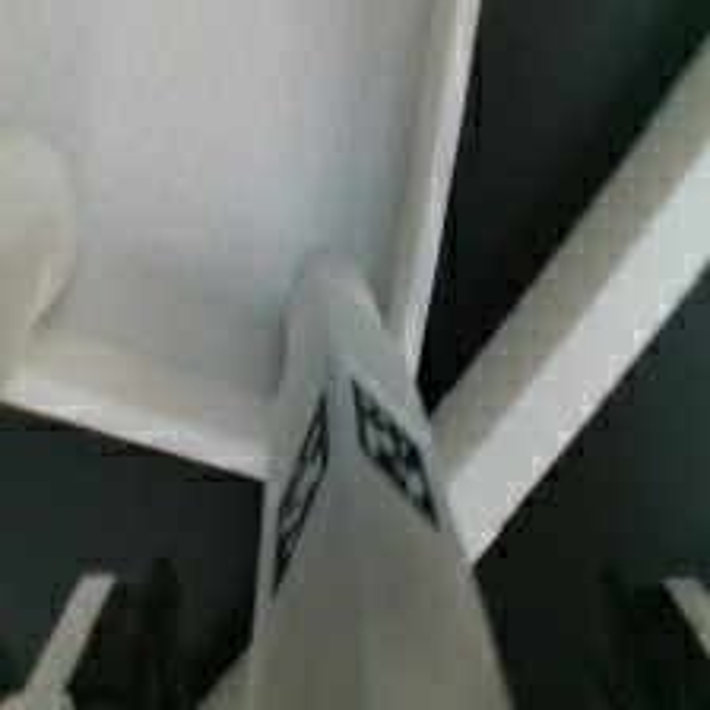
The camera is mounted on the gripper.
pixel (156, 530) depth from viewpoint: 192mm
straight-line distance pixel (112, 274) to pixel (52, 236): 19mm
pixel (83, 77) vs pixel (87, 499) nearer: pixel (83, 77)
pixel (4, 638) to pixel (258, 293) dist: 125mm
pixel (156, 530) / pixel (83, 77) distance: 94mm
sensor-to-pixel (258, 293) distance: 179mm
